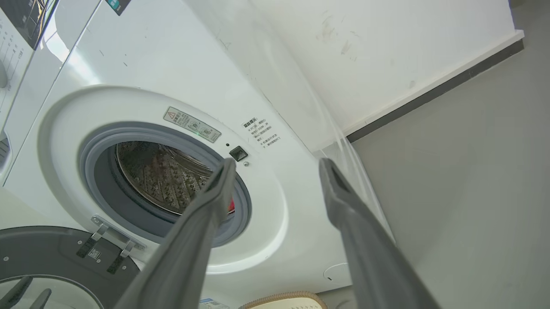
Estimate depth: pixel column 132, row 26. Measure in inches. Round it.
Its depth is about 9 inches.
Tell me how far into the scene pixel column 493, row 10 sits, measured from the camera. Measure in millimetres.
Somewhere near 630 millimetres.
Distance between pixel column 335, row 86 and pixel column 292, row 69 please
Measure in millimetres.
They're about 323 millimetres apart.
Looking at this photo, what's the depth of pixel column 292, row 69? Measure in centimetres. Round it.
About 57 centimetres from the camera.
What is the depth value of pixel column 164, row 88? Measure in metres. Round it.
I'd estimate 0.26 metres.
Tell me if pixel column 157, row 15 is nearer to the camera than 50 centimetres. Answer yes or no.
Yes
